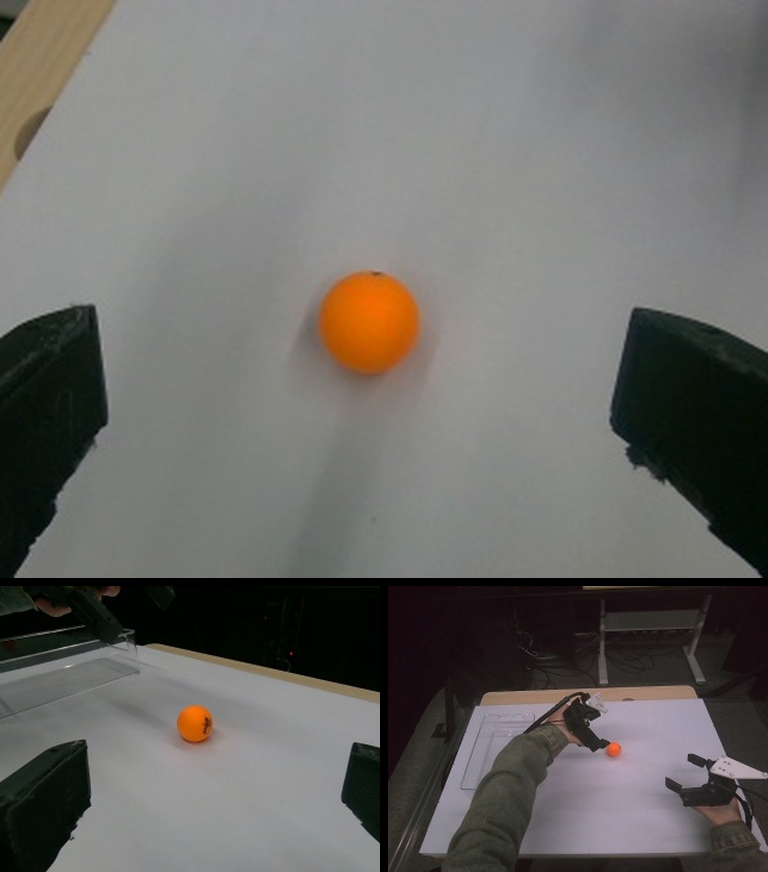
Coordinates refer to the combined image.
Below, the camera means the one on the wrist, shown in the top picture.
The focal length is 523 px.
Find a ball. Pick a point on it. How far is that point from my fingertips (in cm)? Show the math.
Where the fingertips would meet: pixel (356, 324), depth ≈ 11.4 cm
Ball: pixel (370, 322), depth ≈ 19.8 cm
Forward = object depth - fingertip depth = 19.8 - 11.4 = 8.4 cm
Right of the fingertips ≈ 1.3 cm
Down from the fingertips ≈ 0.5 cm
Straight-line distance = sqrt(forward^2 + right^2 + down^2) = sqrt(8.4^2 + 1.3^2 + 0.5^2) = 8.5 cm
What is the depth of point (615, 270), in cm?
22.8
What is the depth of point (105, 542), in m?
0.221
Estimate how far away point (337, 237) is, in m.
0.257
